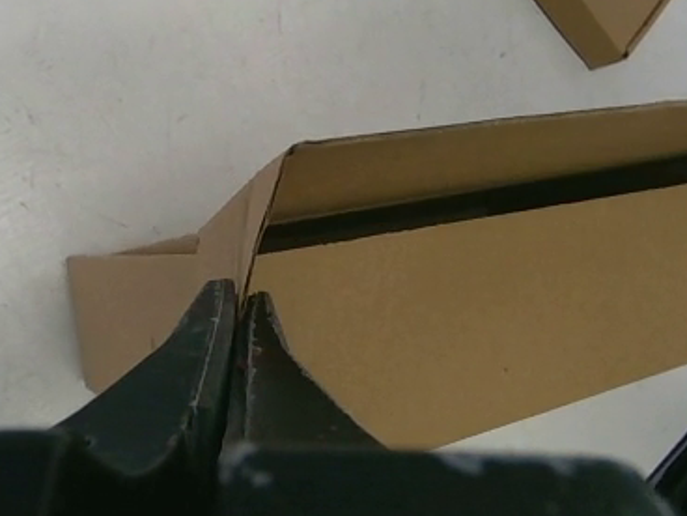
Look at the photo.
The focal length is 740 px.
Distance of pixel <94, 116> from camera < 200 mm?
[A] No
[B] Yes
[A]
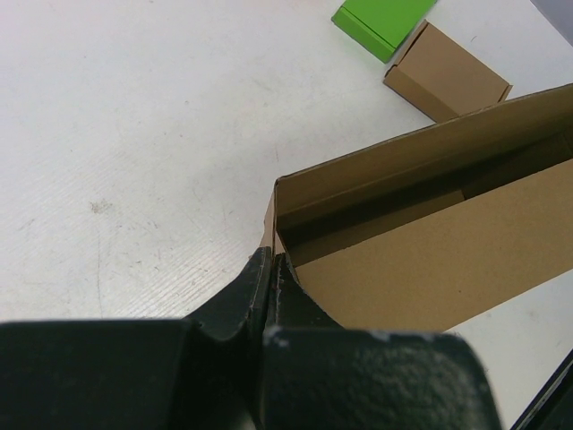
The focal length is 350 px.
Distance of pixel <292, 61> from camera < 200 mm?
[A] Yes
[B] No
[B]
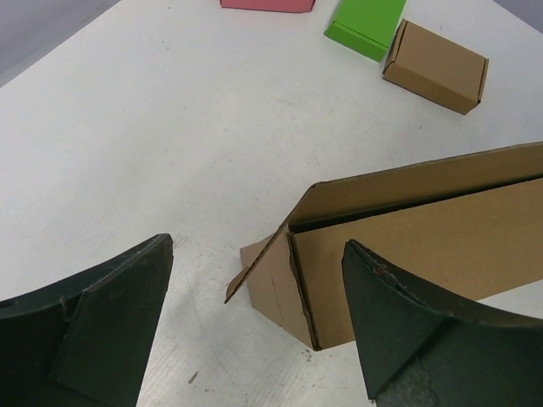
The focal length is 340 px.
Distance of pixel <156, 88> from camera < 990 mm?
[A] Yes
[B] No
[A]
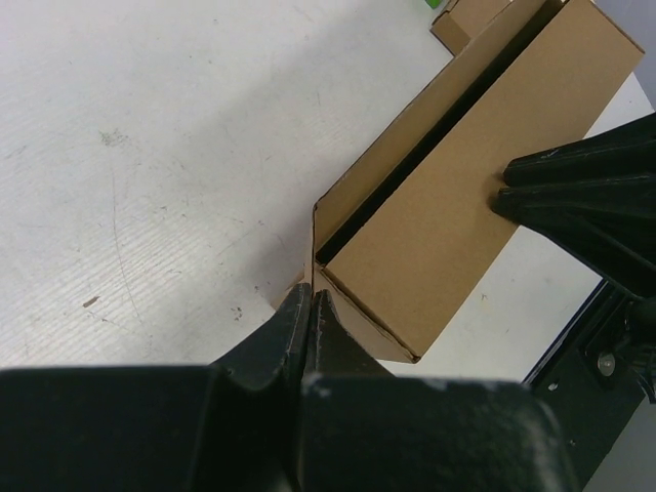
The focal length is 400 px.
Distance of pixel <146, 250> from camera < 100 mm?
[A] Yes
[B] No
[B]
